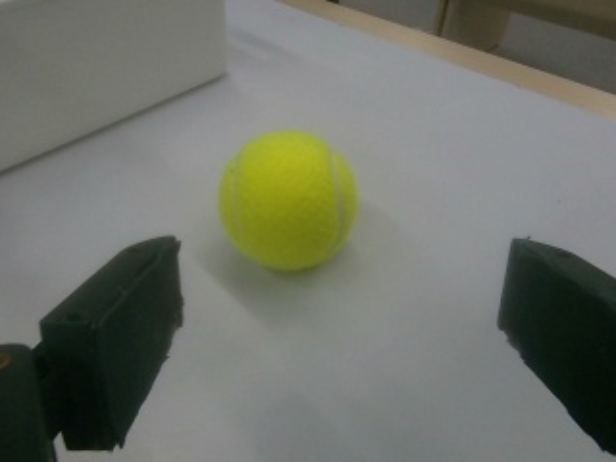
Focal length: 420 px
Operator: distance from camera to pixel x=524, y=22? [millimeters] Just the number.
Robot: 2229
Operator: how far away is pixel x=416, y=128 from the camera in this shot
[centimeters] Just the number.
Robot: 31.7
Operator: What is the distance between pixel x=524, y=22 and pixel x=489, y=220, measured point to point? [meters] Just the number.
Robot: 2.496
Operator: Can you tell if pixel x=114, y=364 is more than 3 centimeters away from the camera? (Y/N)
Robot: Y.
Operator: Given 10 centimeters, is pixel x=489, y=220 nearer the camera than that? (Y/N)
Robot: N.
